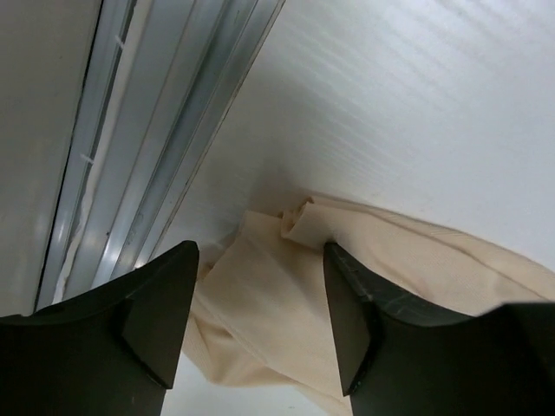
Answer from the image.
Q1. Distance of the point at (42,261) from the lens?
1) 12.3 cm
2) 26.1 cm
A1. 2

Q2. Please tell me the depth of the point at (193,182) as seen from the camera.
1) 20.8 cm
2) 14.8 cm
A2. 2

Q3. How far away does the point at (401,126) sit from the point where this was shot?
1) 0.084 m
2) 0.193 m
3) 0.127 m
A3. 3

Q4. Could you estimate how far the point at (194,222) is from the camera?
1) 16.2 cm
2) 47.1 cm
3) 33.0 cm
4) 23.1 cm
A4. 1

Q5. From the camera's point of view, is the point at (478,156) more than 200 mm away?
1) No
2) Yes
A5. 1

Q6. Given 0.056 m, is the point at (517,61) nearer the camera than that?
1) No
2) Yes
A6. 1

